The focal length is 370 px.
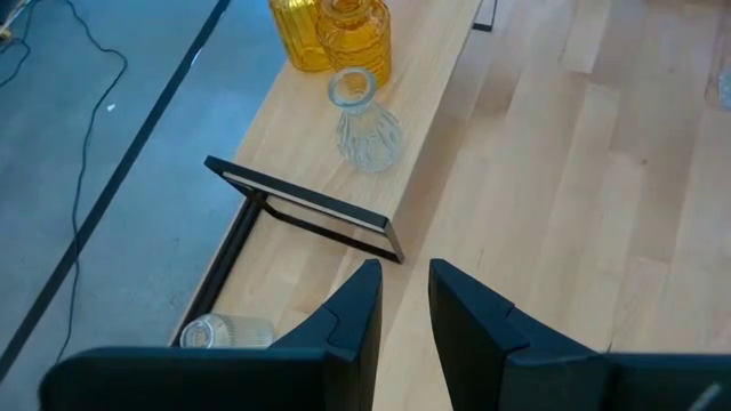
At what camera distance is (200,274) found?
56.07 inches

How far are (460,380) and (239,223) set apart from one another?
496 mm

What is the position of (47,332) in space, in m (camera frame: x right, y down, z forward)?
(-1.285, 0.494, 1.462)

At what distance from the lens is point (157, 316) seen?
1.399 metres

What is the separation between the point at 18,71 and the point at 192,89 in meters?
1.140

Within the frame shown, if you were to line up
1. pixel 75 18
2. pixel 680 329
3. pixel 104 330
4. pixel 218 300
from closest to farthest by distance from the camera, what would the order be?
1. pixel 680 329
2. pixel 218 300
3. pixel 104 330
4. pixel 75 18

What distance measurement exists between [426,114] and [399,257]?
0.175 m

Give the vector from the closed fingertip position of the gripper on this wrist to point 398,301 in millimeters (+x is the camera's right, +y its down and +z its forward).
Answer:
(27, 99, 363)

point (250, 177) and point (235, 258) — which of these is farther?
point (235, 258)

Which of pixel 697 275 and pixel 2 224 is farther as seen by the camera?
pixel 2 224

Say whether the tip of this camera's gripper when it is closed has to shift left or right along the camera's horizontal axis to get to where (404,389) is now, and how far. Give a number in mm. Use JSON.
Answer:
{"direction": "right", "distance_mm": 33}

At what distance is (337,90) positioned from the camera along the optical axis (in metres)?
0.284

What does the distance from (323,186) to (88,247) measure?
1.666 metres

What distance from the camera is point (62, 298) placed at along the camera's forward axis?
4.925ft

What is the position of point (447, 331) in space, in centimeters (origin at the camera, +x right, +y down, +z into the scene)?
(1.8, 2.8, 8.6)

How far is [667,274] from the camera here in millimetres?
430

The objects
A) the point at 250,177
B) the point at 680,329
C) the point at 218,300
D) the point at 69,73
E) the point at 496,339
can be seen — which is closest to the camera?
the point at 496,339

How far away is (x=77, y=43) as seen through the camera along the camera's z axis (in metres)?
2.038

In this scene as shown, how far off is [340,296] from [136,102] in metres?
2.142

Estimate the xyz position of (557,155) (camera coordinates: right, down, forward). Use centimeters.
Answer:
(25.7, -7.3, 50.0)

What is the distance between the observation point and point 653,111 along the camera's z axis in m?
0.497

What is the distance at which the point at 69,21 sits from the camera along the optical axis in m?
2.118

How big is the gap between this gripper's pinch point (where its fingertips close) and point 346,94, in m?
0.211

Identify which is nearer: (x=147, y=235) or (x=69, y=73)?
(x=147, y=235)

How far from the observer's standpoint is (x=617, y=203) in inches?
18.36

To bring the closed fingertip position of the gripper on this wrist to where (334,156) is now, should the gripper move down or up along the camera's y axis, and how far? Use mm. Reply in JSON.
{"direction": "up", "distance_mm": 74}

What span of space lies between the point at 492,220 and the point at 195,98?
1690mm
